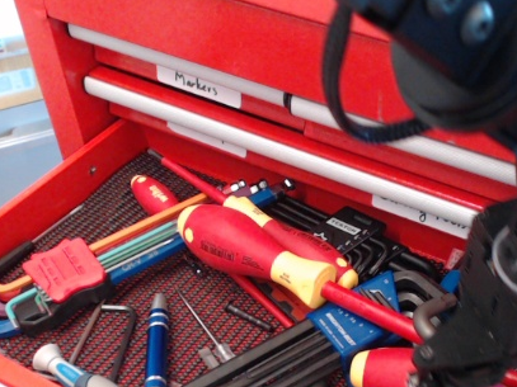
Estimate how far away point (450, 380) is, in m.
0.33
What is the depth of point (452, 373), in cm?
33.0
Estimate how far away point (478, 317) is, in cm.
33.6
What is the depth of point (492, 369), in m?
0.34
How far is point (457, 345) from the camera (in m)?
0.33
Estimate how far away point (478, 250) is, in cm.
32.0
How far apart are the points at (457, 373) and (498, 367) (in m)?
0.02
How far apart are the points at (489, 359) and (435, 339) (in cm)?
2.4
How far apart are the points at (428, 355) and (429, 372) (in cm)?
0.8
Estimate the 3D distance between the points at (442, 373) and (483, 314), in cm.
3.1
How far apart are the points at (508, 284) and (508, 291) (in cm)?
0.3
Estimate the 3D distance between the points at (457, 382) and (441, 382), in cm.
0.7
